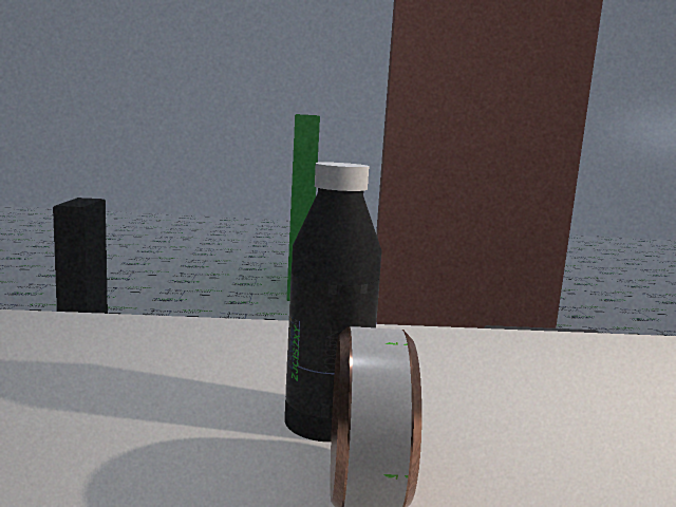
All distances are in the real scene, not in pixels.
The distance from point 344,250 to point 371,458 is 0.116 meters.
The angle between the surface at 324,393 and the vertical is 0°.
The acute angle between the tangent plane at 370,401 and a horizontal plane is 55°.
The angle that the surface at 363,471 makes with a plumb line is 3°.
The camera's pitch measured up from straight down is 78°.
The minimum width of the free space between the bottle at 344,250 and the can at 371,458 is 0.009 meters.
